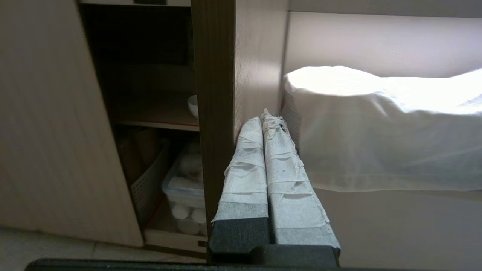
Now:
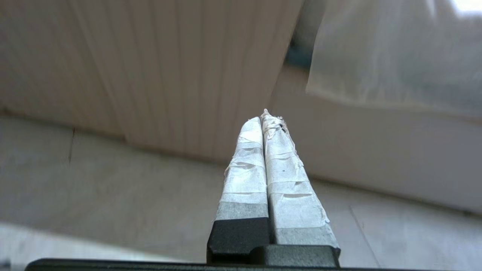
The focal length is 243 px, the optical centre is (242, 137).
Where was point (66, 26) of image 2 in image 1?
[103, 157]
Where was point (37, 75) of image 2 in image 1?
[73, 198]
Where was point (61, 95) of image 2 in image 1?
[90, 213]
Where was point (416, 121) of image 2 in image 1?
[410, 200]
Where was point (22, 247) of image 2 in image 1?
out of view
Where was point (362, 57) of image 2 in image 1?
[341, 152]
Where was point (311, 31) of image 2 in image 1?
[295, 137]
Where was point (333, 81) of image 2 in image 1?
[322, 174]
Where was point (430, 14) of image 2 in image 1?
[382, 114]
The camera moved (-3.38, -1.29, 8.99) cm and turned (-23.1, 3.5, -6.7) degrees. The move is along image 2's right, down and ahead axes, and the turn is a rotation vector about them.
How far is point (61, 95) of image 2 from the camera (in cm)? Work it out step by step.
Match in image 1: (90, 213)
Lens distortion: small
Without the rotation = (90, 213) rotated by (23.1, -3.5, 6.7) degrees = (71, 95)
Shift in x = 71 - 61 = 10 px
Pixels from centre = 71 - 242 = -171 px
Depth = (focal length * move right - pixels from centre * move ahead) / shift = (243 * (-3.38) - (-171) * 8.99) / 10 = (-821.34 - (-1537.29)) / 10 = 715.95 / 10 = 71.6 cm
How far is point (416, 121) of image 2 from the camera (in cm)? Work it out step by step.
Match in image 1: (410, 200)
Lens distortion: small
Without the rotation = (410, 200) rotated by (23.1, -3.5, 6.7) degrees = (381, 117)
Shift in x = 381 - 416 = -35 px
Pixels from centre = 381 - 242 = 139 px
Depth = (focal length * move right - pixels from centre * move ahead) / shift = (243 * (-3.38) - 139 * 8.99) / (-35) = (-821.34 - 1249.61) / (-35) = -2070.95 / (-35) = 59.2 cm
